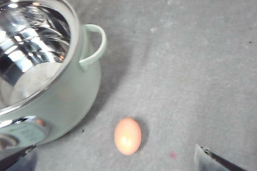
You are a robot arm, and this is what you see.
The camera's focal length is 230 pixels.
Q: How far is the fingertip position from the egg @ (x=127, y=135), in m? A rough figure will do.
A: Something like 0.22 m.
